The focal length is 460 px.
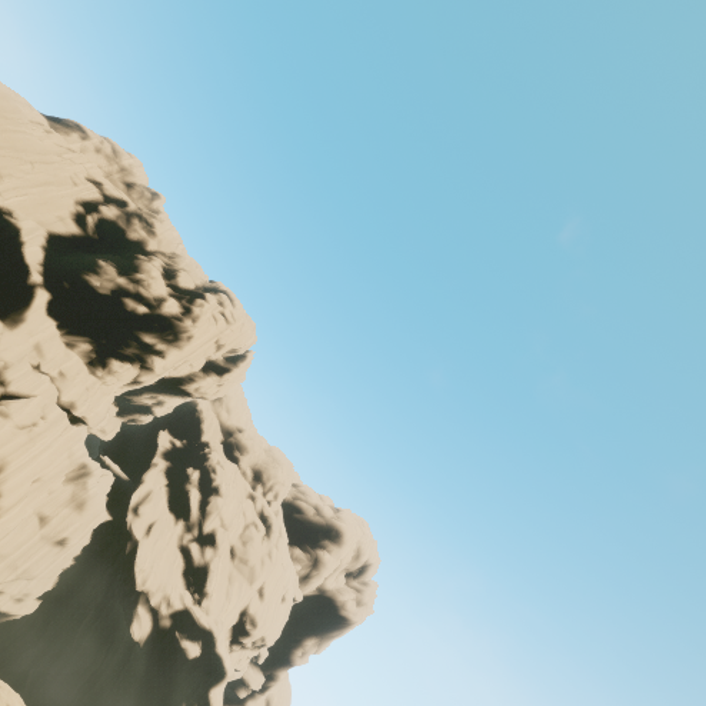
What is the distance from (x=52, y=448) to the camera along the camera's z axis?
32.2 meters

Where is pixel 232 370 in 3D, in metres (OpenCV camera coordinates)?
(-14.17, 1.89, 51.25)

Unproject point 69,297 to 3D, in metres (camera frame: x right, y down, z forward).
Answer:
(-24.16, -4.66, 36.23)

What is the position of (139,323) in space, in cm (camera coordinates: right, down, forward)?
(-1940, -268, 3920)

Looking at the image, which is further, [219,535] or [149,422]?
[149,422]

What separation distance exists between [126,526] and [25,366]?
809 inches

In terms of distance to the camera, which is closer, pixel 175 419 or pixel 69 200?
pixel 69 200

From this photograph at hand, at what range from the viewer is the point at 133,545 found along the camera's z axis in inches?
1703

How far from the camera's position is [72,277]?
120ft

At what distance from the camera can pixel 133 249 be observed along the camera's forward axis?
4560 centimetres

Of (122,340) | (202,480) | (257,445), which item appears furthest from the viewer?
(257,445)

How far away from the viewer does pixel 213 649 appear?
4270 centimetres

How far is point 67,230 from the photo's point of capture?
40829 millimetres

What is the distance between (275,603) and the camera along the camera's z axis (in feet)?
188

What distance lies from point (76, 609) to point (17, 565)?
25.7 feet

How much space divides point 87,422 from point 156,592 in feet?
57.9

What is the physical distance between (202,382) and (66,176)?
81.9 ft

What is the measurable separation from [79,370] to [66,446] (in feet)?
19.8

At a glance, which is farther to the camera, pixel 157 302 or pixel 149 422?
pixel 149 422

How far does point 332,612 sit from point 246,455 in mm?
34462

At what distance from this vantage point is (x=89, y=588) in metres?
40.5

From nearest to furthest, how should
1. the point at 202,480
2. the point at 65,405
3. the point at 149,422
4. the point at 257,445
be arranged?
the point at 65,405
the point at 202,480
the point at 149,422
the point at 257,445

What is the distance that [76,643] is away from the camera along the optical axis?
38.0 meters
